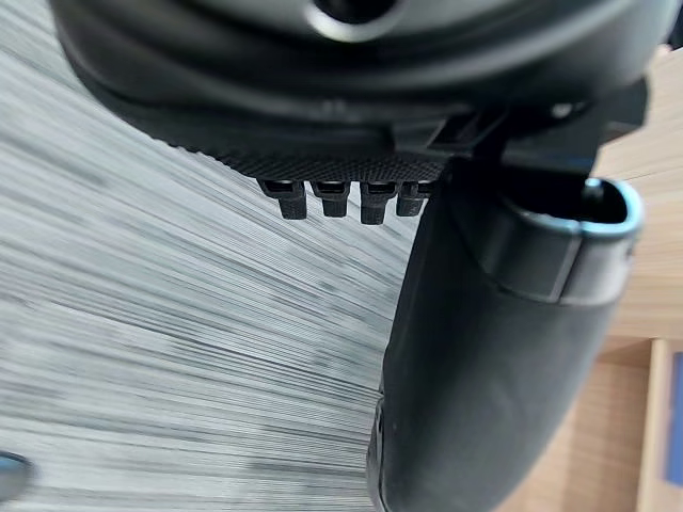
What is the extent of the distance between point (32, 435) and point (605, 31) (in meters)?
0.68

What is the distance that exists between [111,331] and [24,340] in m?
0.10

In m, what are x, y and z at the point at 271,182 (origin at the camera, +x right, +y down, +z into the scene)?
(-0.028, -0.029, 0.104)

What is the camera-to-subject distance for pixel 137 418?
51.1cm

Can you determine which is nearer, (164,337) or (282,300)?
(164,337)

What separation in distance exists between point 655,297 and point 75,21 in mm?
864

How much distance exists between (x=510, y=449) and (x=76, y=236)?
0.61 metres

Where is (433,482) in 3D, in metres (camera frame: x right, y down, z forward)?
(0.017, 0.046, 0.069)

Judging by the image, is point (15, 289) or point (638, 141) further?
point (638, 141)

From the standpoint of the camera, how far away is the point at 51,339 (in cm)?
45.2

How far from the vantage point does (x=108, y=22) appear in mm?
41

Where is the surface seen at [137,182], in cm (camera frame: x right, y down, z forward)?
(-35.7, -14.2, 51.9)

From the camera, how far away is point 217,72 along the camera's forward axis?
0.04 m

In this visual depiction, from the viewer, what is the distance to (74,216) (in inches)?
18.50

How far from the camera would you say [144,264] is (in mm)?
523

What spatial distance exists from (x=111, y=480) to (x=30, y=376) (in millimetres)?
200

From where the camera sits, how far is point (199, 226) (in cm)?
57.7

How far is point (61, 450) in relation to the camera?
0.45 metres

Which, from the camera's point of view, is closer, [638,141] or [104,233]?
[104,233]

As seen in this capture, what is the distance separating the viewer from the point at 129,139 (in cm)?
51.4

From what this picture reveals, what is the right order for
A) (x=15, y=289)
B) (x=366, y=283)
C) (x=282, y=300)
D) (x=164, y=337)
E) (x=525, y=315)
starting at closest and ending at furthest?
(x=525, y=315) < (x=15, y=289) < (x=164, y=337) < (x=282, y=300) < (x=366, y=283)

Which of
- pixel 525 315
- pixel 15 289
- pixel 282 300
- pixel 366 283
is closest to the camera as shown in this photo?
pixel 525 315

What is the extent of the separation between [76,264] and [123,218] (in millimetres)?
93
